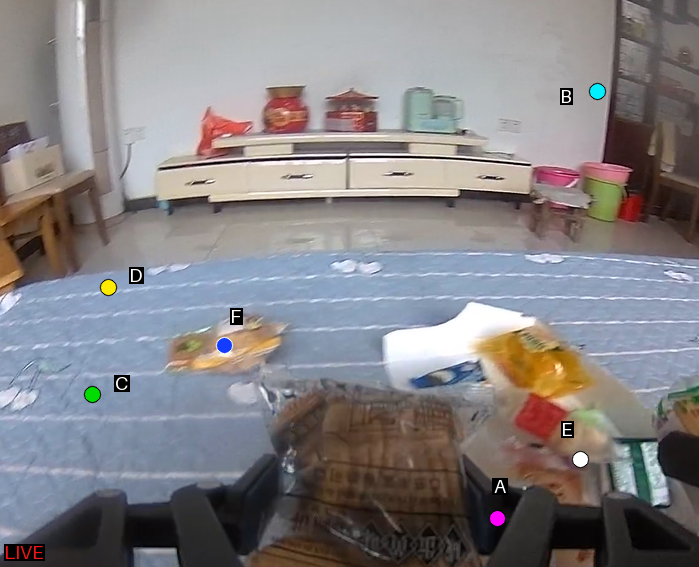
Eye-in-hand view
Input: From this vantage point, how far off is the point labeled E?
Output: 10 inches.
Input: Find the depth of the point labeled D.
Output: 24 inches.
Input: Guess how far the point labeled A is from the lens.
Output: 3 inches.
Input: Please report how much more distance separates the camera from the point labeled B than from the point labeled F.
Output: 92 inches.
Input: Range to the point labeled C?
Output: 15 inches.
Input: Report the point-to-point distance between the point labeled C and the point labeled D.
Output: 10 inches.
